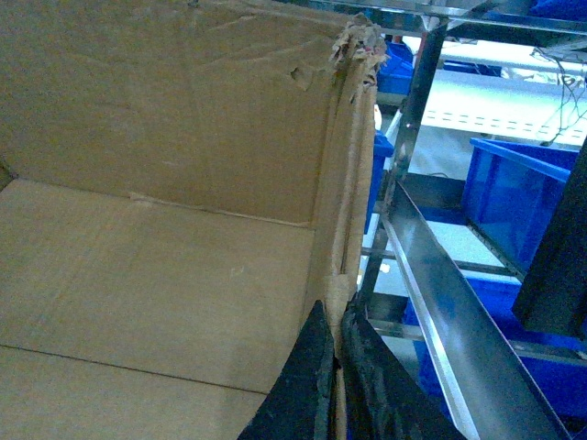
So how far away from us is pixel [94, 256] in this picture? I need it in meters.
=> 0.298 m
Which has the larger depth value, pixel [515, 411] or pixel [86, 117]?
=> Pixel [515, 411]
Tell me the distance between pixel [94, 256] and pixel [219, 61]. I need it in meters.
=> 0.192 m
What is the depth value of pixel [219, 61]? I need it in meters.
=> 0.208 m
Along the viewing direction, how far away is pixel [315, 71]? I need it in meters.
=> 0.201 m
